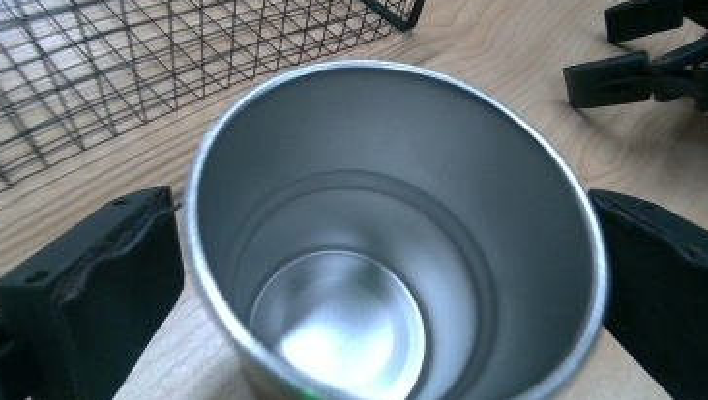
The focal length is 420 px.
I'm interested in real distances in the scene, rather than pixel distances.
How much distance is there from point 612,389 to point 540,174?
4.14 inches

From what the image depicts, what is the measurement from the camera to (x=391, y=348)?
0.131 m

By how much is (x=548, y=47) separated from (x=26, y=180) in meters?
0.296

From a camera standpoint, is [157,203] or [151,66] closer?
[157,203]

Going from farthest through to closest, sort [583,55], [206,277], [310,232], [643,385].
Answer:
[583,55], [643,385], [310,232], [206,277]

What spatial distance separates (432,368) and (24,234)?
0.480 feet

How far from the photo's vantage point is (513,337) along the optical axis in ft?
0.314

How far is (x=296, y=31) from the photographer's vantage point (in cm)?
22.9

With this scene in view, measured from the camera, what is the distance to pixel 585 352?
68mm

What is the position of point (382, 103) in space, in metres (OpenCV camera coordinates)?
(0.007, -0.025, 0.108)

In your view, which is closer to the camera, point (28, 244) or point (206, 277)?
point (206, 277)

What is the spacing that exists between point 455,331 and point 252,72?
0.524ft

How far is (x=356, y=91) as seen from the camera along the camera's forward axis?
0.105m

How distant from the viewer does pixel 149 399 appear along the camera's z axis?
0.124 meters

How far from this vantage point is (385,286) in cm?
13.9

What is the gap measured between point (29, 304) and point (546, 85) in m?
0.267

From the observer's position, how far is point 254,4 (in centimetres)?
24.6

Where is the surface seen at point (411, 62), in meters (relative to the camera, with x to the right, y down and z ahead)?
(0.033, -0.079, 0.243)

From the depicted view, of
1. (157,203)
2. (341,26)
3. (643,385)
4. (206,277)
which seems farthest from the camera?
(341,26)

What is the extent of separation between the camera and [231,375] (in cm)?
13.2

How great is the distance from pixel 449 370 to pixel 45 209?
152 millimetres

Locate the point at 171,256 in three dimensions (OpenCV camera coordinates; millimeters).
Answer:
(-38, 12, 85)

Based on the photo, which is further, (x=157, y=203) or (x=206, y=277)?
(x=157, y=203)
